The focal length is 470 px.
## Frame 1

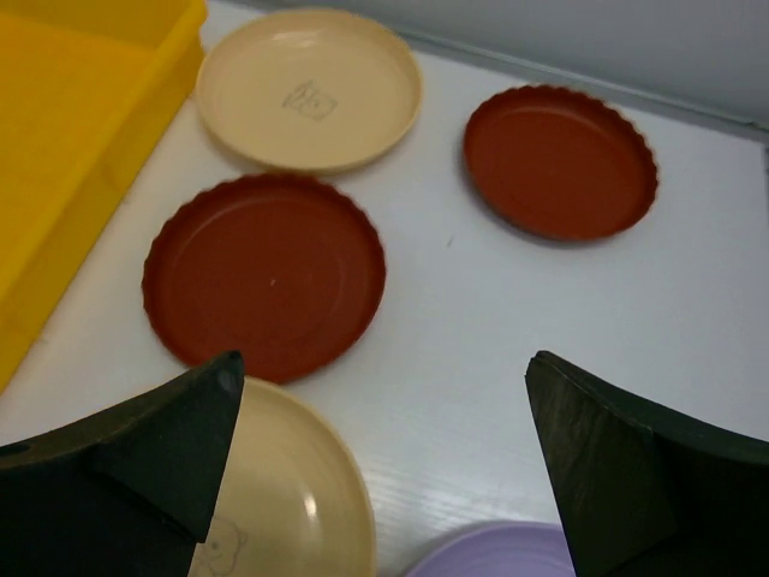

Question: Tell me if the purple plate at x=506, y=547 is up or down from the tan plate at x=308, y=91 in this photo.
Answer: down

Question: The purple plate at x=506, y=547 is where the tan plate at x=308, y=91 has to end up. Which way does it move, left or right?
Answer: right

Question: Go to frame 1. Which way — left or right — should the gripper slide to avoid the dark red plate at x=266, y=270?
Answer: right

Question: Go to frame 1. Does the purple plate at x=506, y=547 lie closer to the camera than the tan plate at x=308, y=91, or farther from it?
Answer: closer

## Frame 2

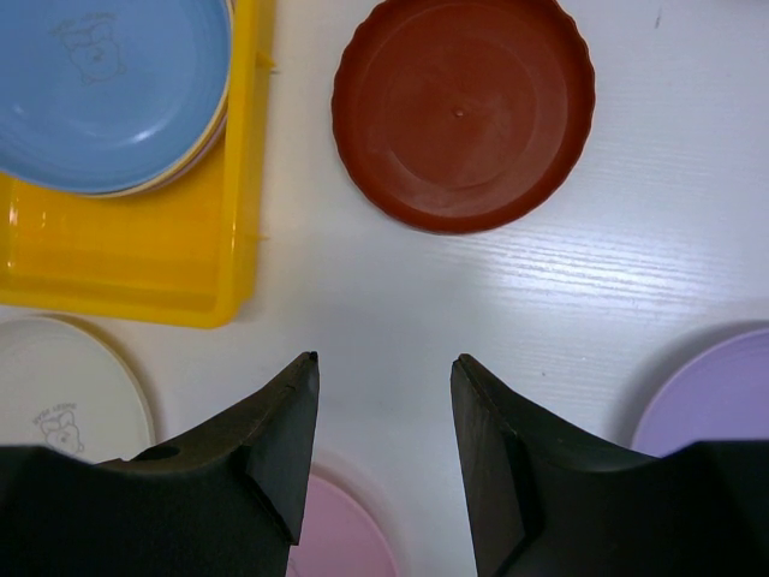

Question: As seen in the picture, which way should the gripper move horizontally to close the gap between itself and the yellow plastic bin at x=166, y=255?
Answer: left

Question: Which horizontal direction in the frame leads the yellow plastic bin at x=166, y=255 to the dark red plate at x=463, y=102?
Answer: right

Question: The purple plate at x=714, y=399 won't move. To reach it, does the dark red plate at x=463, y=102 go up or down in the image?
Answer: down

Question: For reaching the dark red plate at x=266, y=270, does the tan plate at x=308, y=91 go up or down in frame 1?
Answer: down

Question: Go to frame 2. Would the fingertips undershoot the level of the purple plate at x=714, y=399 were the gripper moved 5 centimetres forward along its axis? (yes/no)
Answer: yes

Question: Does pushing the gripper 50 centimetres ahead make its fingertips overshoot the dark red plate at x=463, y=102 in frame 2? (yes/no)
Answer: yes

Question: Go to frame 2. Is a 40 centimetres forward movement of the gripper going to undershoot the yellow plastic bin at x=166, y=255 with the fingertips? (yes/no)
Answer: no

